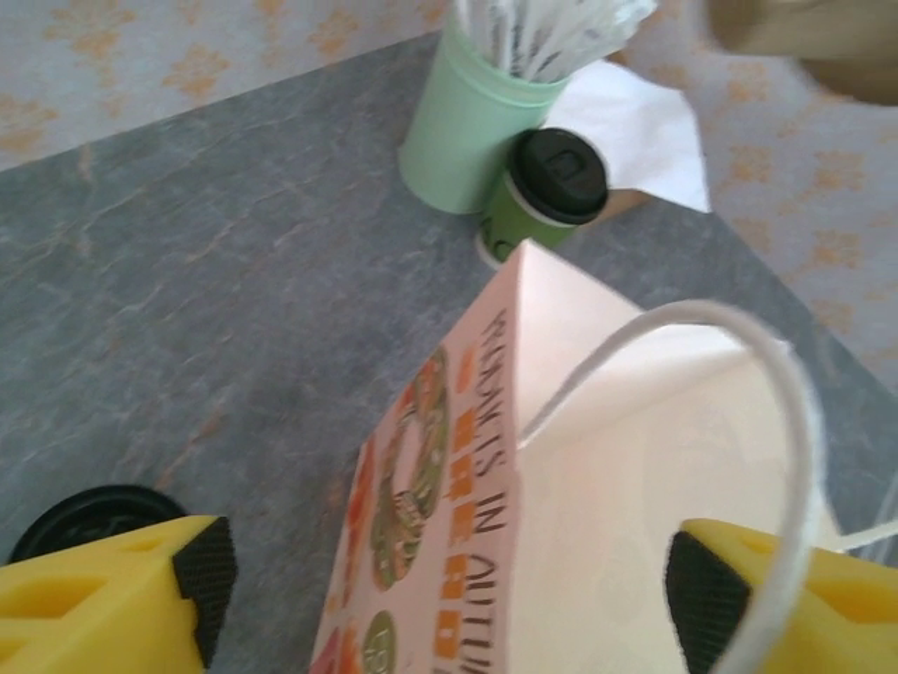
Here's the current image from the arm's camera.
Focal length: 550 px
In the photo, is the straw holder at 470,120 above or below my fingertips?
above
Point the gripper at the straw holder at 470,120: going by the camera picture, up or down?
up
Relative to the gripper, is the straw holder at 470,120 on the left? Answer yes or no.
no
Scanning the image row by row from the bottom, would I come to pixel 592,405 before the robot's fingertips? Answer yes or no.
no
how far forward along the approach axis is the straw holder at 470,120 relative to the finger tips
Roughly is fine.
approximately 40 centimetres
